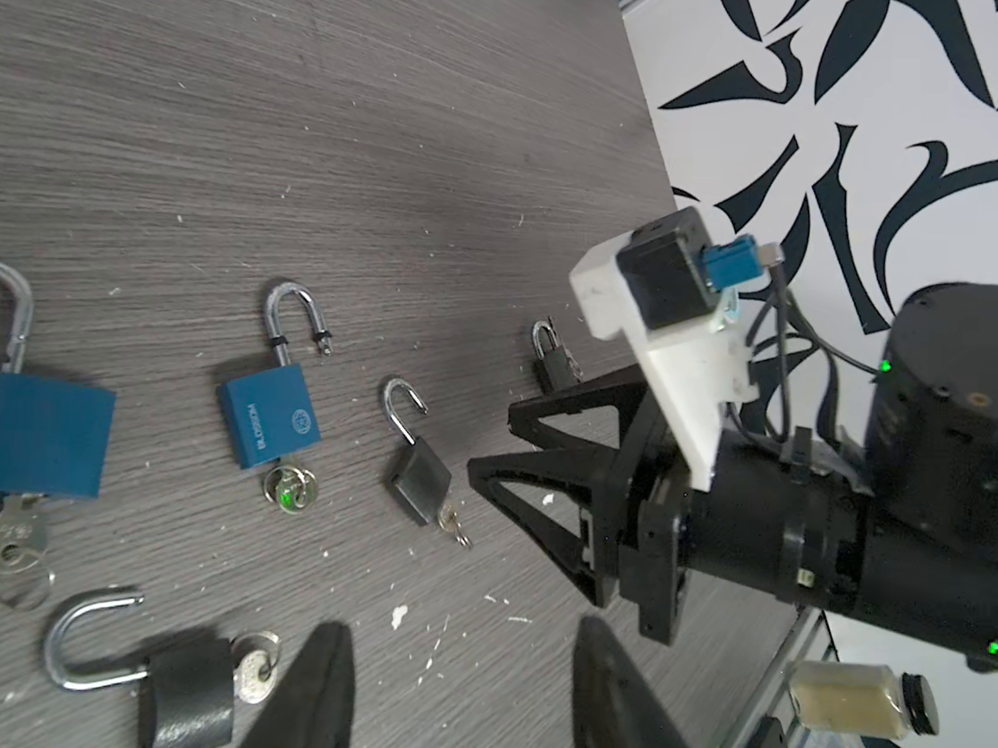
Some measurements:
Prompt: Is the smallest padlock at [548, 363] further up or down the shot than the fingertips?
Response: up

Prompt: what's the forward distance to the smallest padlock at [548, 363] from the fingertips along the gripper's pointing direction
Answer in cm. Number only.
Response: 29.8

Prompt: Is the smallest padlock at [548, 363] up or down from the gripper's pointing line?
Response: down

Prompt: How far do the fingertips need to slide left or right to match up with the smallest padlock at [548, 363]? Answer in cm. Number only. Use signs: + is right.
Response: +7.0

